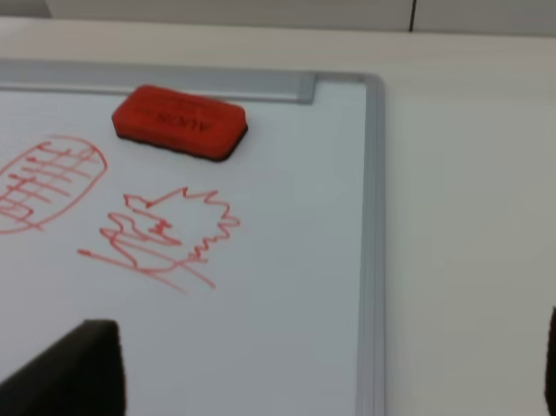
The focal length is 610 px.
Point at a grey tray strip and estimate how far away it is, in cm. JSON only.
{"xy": [53, 72], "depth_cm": 59.1}
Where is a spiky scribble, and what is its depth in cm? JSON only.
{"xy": [165, 237], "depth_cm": 45.2}
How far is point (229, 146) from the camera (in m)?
0.505
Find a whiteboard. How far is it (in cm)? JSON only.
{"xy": [373, 248], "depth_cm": 44.2}
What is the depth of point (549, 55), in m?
0.605
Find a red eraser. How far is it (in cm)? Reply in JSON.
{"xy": [181, 123], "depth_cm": 50.9}
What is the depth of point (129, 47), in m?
0.629
